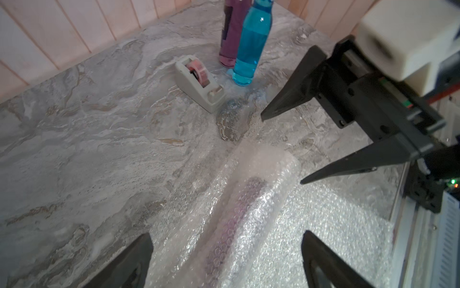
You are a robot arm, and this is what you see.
(1) Relative move from jaws to the tape dispenser seen at column 199, row 82 in cm?
Solution: 5.4 to the left, 5.0 up, 28.6 forward
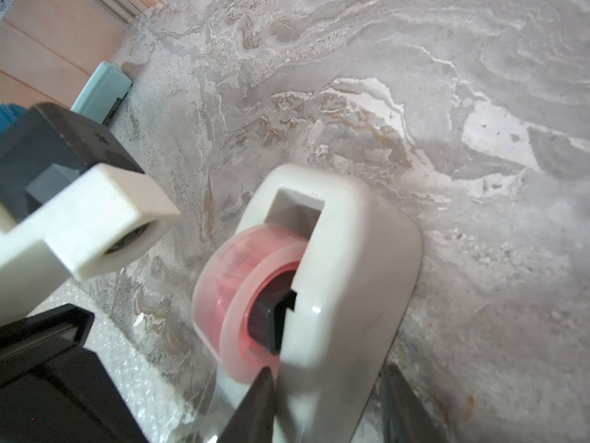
(2) Relative move from jaws to the grey tape dispenser seen at column 338, row 277 in cm?
Solution: 0.1 to the right, 3.8 up, 0.3 forward
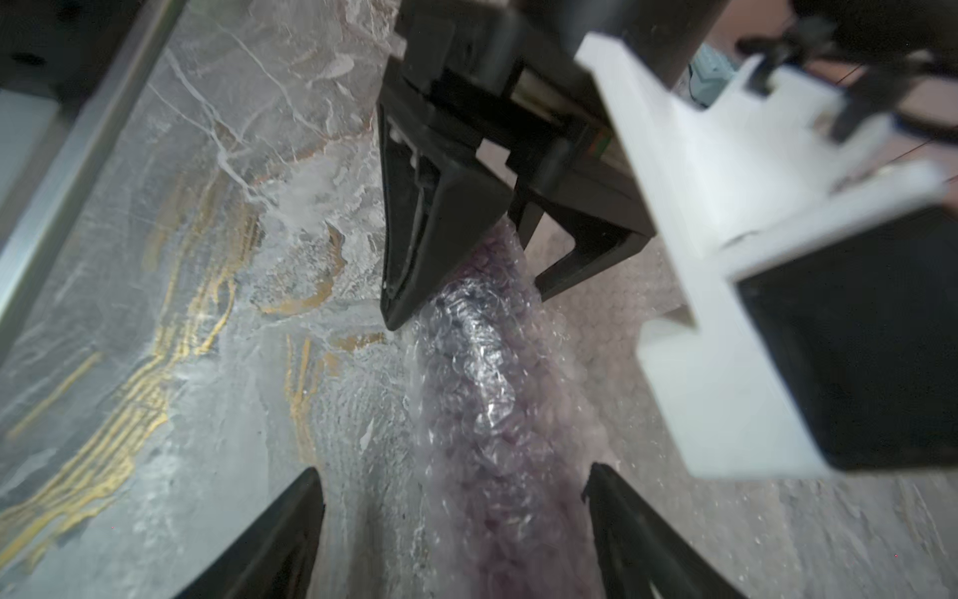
(3) Relative move from jaws to the purple bottle seen at column 493, row 518 in cm?
Solution: 0.9 to the right, 0.7 down, 0.4 back
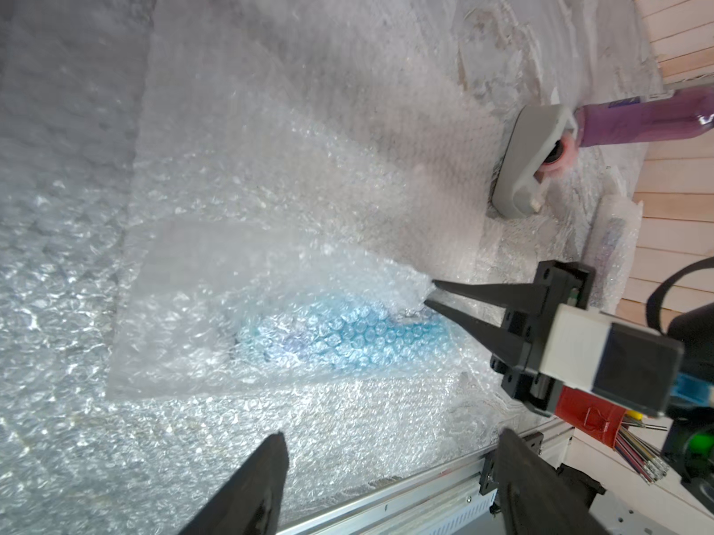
(4) Relative move from jaws to the grey tape dispenser seen at column 526, row 162 in cm?
Solution: 15.0 to the right, 4.2 up, 28.5 forward
